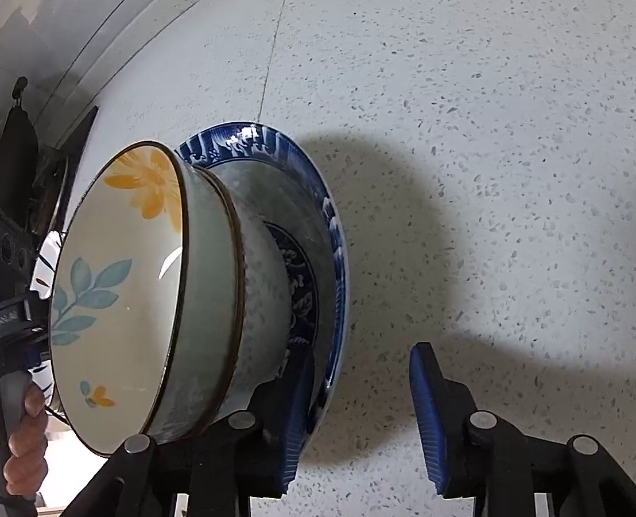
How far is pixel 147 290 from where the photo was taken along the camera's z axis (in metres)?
0.166

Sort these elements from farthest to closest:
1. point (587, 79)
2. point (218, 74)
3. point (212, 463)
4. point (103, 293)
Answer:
point (218, 74) > point (103, 293) > point (587, 79) > point (212, 463)

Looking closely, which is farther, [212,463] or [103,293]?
[103,293]

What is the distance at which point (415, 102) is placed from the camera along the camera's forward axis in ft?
0.510

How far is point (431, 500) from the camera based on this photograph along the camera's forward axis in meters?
0.112

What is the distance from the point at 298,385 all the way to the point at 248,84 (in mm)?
217

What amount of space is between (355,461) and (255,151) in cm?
14.1

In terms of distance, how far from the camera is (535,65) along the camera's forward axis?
0.125m

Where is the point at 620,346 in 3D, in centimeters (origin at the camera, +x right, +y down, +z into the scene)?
(10.7, 3.2, 8.8)

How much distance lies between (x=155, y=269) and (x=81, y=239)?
4.3cm

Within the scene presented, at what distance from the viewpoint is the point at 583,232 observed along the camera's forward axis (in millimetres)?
105

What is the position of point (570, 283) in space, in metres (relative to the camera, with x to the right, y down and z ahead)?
(0.091, 0.009, 0.104)

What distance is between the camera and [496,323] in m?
0.117

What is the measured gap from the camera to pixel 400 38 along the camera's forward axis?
17.0cm

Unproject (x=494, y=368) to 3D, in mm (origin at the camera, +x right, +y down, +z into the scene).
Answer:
(64, 41, 114)

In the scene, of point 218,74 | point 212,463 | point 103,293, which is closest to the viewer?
point 212,463

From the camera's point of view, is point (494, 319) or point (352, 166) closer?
point (494, 319)

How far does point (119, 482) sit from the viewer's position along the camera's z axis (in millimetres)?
58

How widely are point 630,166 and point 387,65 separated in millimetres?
133

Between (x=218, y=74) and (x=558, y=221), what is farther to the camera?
(x=218, y=74)

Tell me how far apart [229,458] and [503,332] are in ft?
0.333

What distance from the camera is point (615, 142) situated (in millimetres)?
100

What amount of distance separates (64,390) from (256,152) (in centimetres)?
13.7
